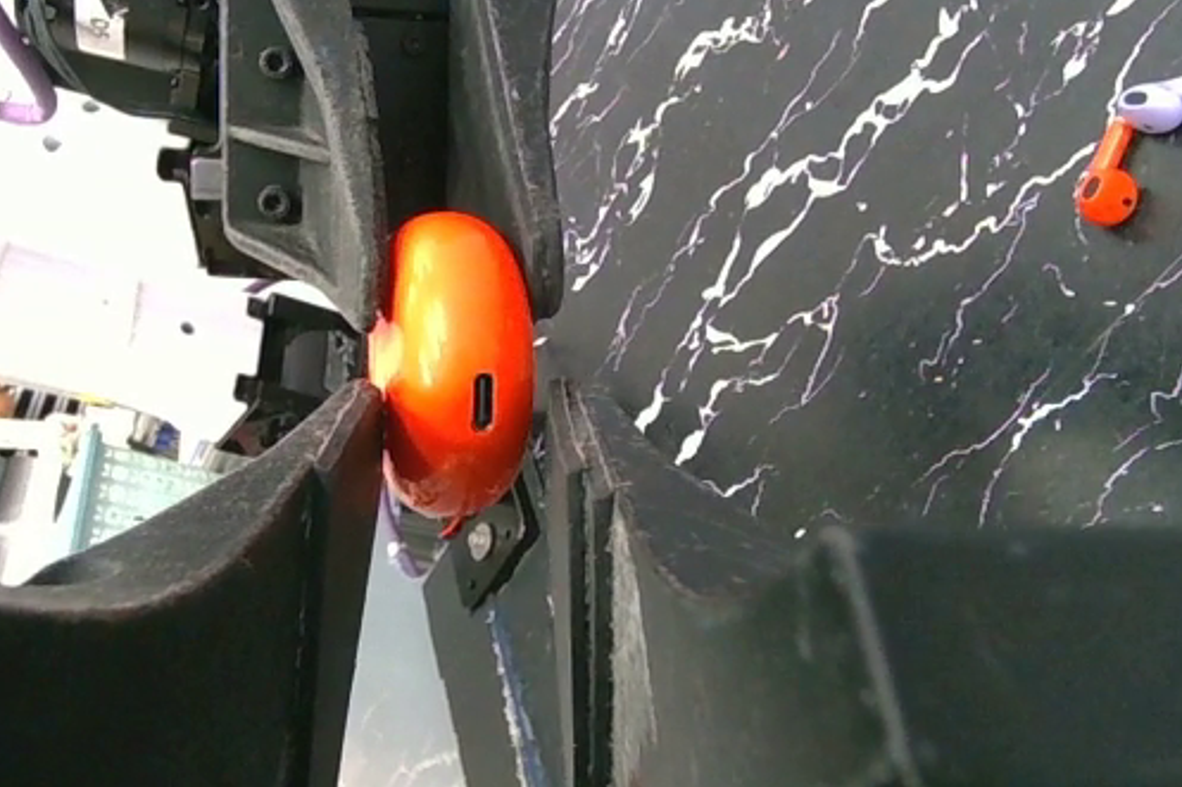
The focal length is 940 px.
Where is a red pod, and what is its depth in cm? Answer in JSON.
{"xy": [453, 343], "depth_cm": 13.4}
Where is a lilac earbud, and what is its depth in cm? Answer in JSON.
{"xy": [1157, 110], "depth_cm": 24.4}
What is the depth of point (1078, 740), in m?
0.030
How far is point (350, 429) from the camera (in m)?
0.115
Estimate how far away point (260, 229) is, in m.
0.201
